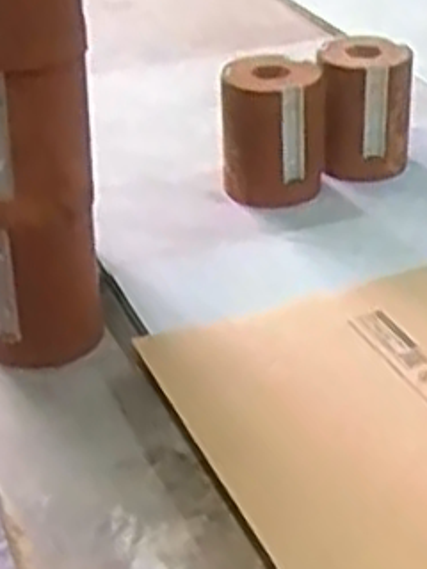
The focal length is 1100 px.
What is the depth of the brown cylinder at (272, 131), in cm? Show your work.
Endpoints: (272, 54), (272, 208)
Actual size ≈ 12.3 cm
Size in pixels = 208 − 54 = 154 px
Distance from the camera = focal length × actual size ÷ size in pixels = 1100 × 12.3 ÷ 154 = 87.9 cm
